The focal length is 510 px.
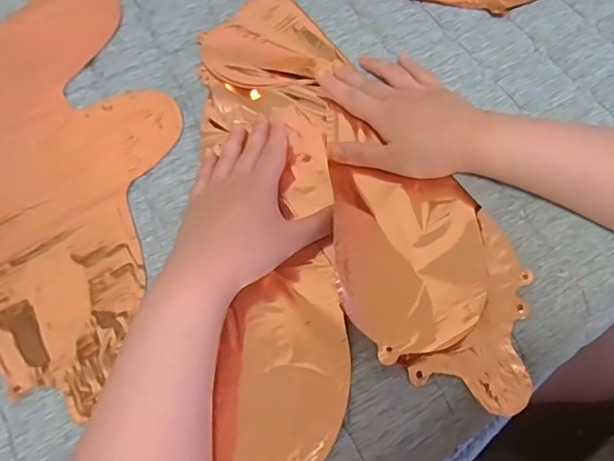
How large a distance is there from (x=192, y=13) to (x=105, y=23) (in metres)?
0.091

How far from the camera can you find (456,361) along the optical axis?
0.363 m

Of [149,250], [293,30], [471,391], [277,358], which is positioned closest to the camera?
[471,391]

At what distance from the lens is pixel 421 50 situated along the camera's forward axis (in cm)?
48.2

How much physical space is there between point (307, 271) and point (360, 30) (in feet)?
0.859

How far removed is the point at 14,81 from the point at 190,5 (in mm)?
181

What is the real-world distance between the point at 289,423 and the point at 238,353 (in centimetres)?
6.3

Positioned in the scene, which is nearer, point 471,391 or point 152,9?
point 471,391

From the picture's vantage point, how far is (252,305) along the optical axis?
1.380ft

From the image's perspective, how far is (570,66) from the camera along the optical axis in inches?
17.14

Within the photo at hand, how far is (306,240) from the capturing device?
1.338 feet

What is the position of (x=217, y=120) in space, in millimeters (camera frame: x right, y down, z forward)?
(-79, -105, 494)

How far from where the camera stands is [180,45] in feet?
1.793

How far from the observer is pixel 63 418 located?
1.357 feet

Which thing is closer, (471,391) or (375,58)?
(471,391)

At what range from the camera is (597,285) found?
0.364 metres

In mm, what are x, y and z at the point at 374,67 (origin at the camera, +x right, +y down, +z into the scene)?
(66, -158, 477)

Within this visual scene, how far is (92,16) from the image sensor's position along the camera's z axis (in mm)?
578

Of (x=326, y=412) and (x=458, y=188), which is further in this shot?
(x=458, y=188)

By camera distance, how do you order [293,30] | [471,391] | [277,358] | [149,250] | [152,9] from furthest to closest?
[152,9], [293,30], [149,250], [277,358], [471,391]

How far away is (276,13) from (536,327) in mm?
393

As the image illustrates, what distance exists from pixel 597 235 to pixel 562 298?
62 millimetres

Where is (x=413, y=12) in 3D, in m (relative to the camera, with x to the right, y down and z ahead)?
(0.112, -0.231, 0.506)
